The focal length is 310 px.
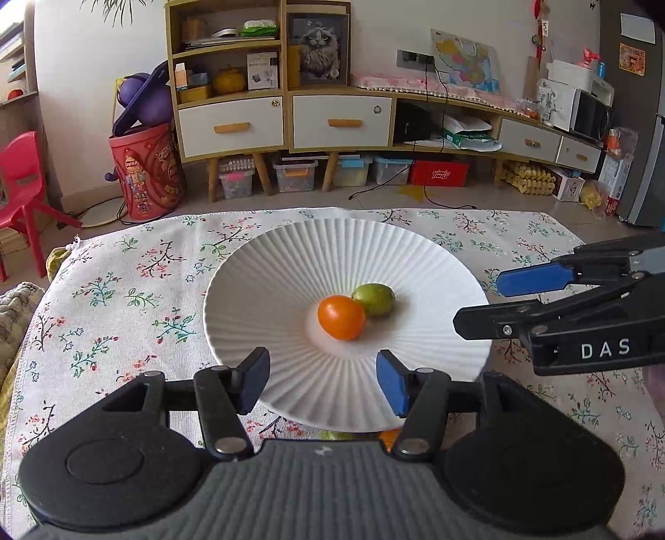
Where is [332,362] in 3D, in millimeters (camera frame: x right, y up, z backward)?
(6, -54, -211)

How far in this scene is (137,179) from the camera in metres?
0.928

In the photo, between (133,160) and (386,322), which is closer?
(386,322)

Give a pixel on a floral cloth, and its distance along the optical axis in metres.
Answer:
[124,290], 0.261 metres

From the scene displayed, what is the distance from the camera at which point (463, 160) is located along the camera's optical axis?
4.075ft

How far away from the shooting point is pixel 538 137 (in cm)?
111.7

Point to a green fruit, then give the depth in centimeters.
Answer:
(374, 299), 23.2 centimeters

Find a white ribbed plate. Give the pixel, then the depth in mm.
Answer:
(266, 290), 242 mm

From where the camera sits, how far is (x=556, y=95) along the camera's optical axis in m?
1.049

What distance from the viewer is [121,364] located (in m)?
0.200

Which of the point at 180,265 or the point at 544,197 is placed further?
the point at 544,197

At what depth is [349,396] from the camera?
0.172 m

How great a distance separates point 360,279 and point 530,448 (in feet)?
0.742

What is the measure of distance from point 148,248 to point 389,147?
1.011 metres

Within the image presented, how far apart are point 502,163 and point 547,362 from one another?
1643 millimetres

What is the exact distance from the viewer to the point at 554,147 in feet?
3.823

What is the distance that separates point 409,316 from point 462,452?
0.191 meters

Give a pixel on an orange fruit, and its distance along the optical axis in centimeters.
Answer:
[340,317], 21.8 centimeters

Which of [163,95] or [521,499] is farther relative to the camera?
[163,95]

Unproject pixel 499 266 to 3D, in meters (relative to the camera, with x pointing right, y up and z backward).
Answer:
(0.206, 0.021, -0.323)

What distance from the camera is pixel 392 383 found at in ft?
0.366
